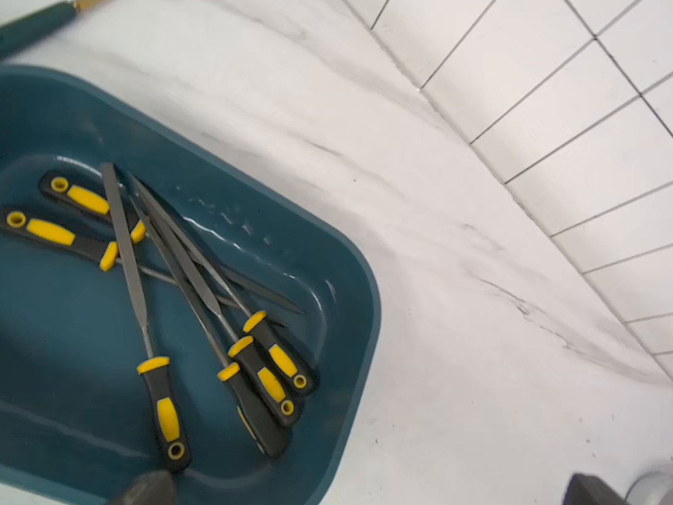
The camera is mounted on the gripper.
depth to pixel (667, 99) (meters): 0.32
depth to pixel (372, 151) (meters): 0.37
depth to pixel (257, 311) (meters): 0.28
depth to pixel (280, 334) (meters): 0.28
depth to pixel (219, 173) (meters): 0.24
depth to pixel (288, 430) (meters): 0.26
